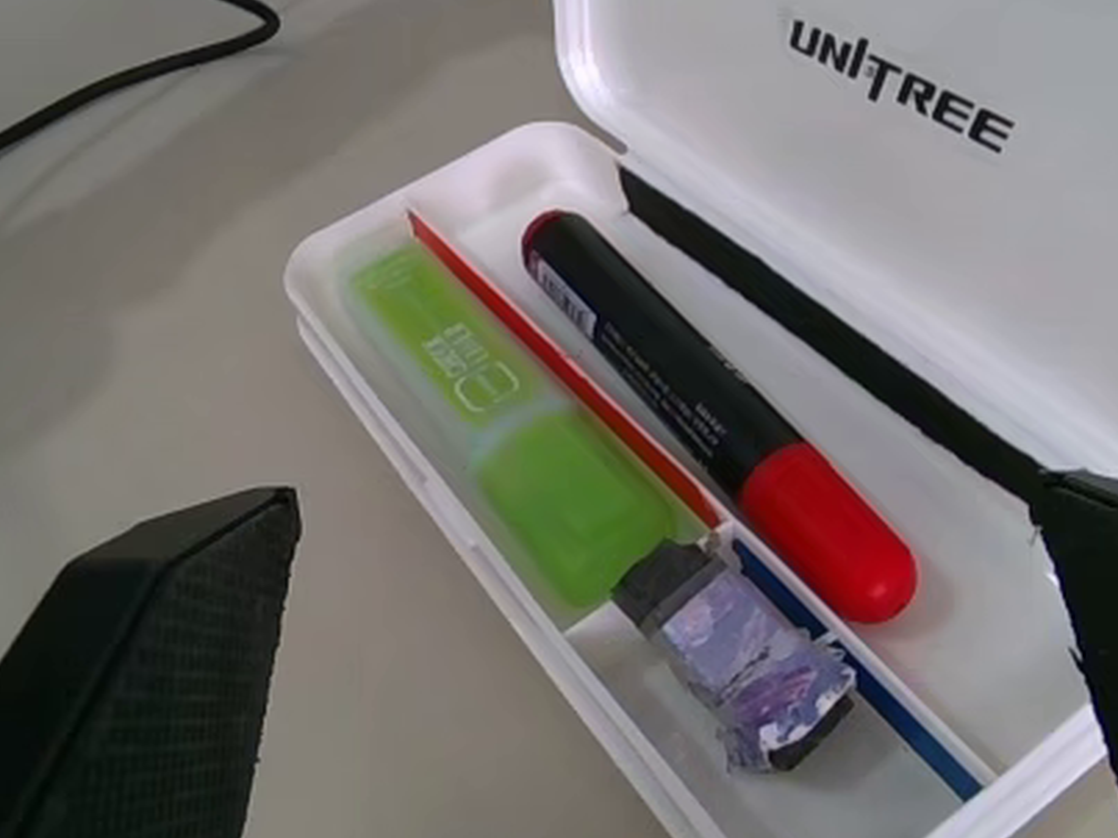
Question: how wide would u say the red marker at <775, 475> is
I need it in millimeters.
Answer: 18 millimeters.

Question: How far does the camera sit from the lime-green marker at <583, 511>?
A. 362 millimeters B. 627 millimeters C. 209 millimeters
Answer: C

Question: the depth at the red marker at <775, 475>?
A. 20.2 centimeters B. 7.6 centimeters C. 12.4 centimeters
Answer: A

